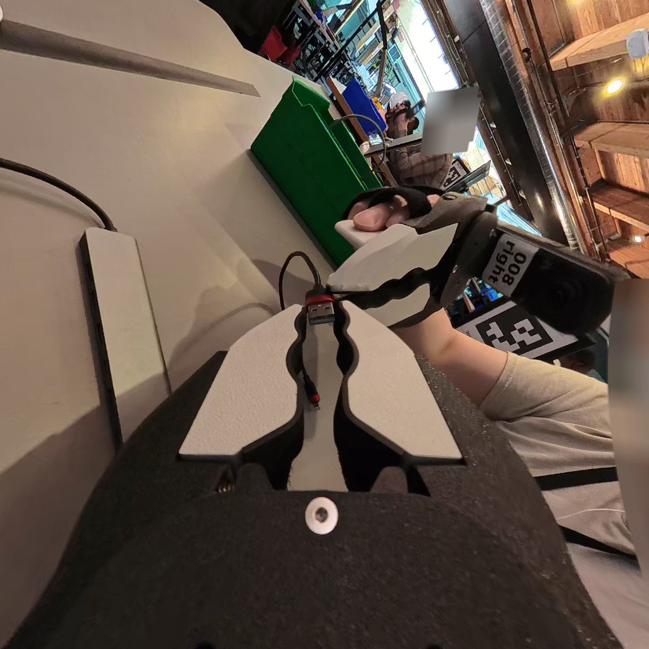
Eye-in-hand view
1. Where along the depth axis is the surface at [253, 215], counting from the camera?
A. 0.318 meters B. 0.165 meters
A
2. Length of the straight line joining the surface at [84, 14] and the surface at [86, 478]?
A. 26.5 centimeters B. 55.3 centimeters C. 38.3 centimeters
C
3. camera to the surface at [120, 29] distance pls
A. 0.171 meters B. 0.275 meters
B
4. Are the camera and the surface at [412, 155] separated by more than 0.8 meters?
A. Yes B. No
A
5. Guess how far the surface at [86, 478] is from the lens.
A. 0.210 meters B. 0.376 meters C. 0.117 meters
C
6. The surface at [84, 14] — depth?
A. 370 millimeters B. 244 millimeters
B
